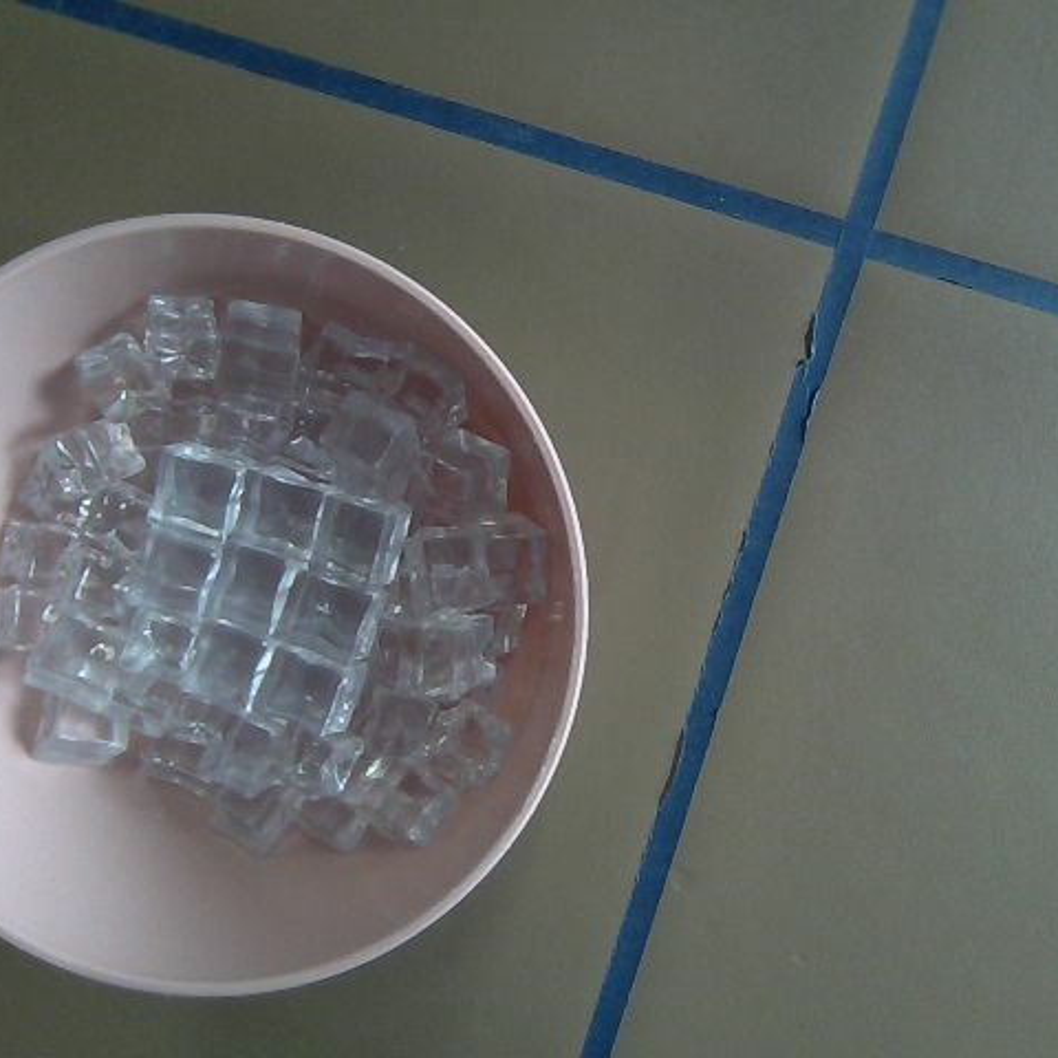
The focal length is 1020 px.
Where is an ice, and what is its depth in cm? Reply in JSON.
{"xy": [14, 611], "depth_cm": 30.9}
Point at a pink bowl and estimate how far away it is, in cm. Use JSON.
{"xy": [93, 869], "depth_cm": 29.9}
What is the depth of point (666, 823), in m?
0.35
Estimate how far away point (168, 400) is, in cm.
30.6
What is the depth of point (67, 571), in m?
0.31
